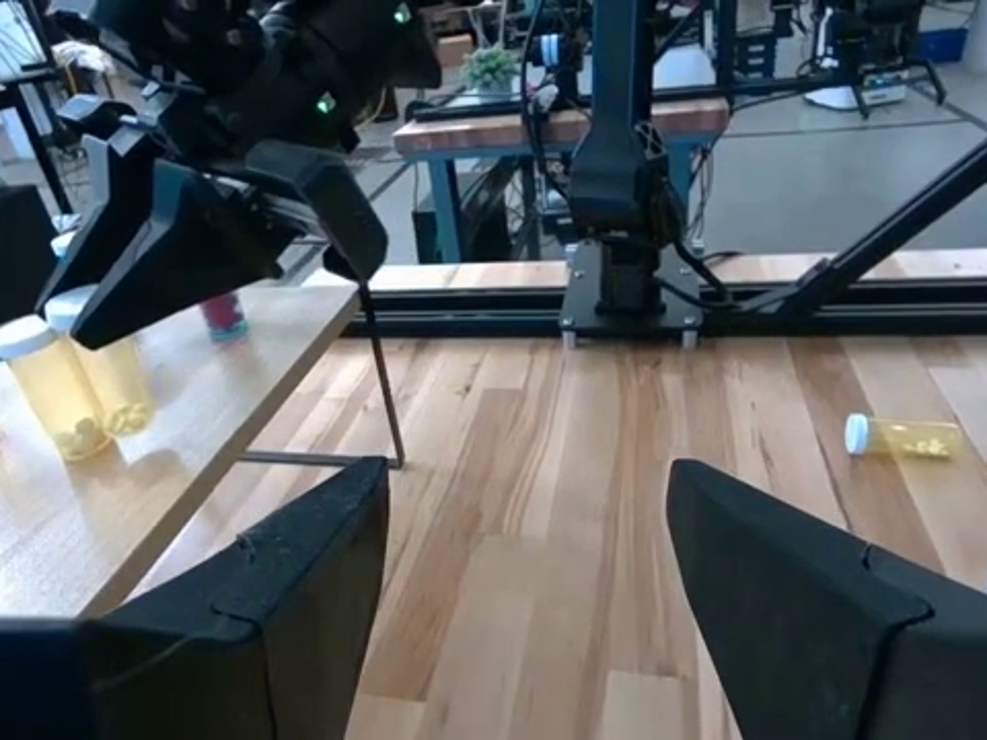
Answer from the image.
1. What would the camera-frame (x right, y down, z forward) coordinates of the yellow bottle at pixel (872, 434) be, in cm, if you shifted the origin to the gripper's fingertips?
[25.0, 2.0, 33.0]
